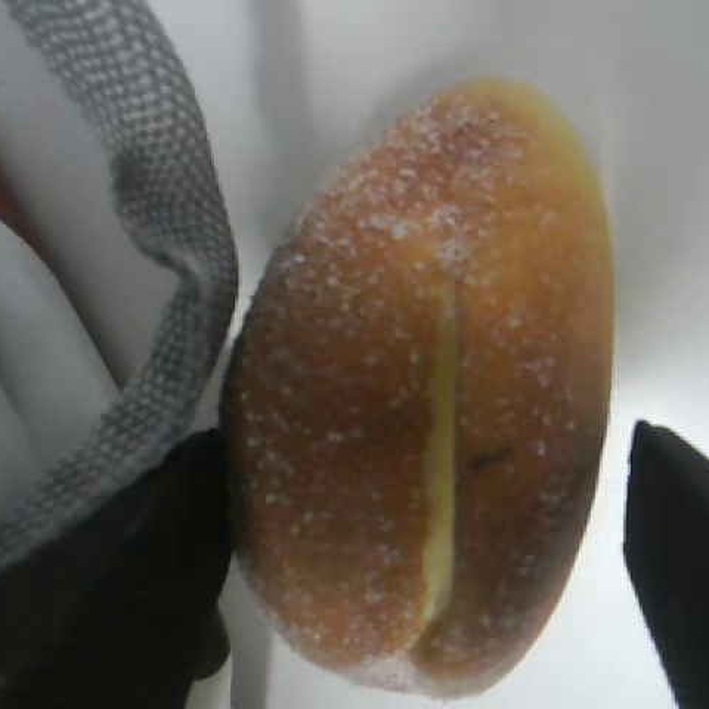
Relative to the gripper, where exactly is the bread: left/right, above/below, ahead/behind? 0.00 m to the left, 0.02 m up and 0.01 m back, gripper frame.
